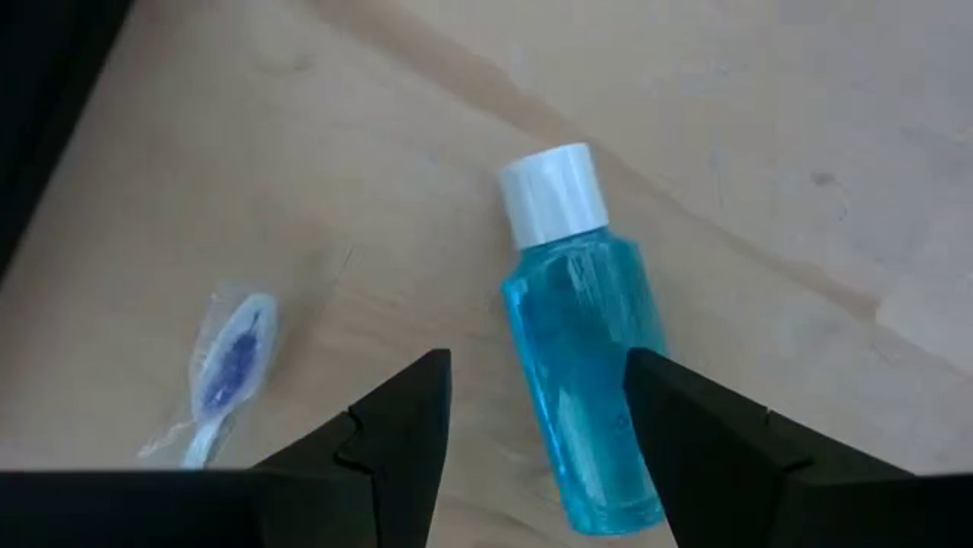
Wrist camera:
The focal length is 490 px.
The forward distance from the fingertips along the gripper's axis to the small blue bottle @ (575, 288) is 0.5 inches.
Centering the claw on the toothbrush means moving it 3.3 inches to the left and 0.7 inches down.
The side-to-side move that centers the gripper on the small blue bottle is 0.4 inches to the right.
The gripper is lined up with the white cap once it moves 0.2 inches to the right and 1.4 inches up.
